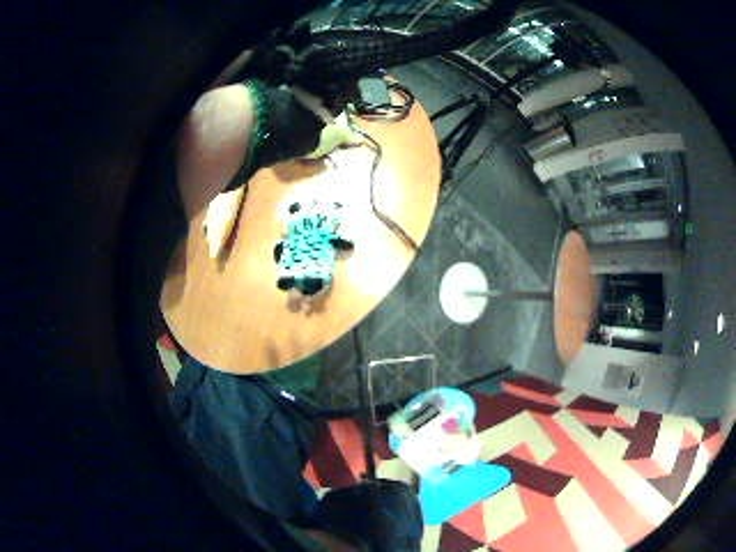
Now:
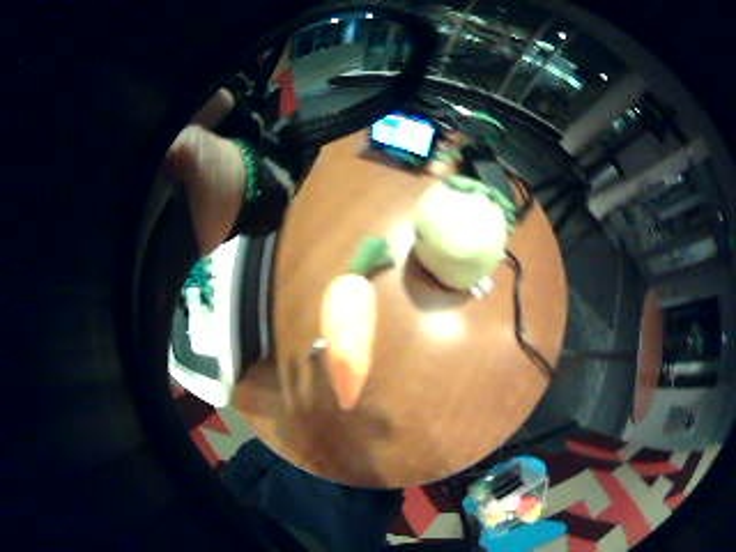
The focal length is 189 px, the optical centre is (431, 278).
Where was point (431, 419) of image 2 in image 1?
hidden
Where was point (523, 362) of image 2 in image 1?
[377, 230]
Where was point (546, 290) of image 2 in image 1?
[411, 174]
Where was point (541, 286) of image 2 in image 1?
[406, 169]
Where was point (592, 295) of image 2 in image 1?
[526, 248]
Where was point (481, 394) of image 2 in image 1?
hidden
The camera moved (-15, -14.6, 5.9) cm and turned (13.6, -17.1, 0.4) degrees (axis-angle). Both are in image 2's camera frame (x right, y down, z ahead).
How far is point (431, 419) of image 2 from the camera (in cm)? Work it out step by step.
In image 1: hidden, so can't triangulate
Depth by eye ≈ 22.5 cm
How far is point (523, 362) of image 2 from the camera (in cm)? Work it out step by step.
In image 1: (377, 230)
Lens distortion: too large to triangulate
Depth by eye ≈ 27.1 cm
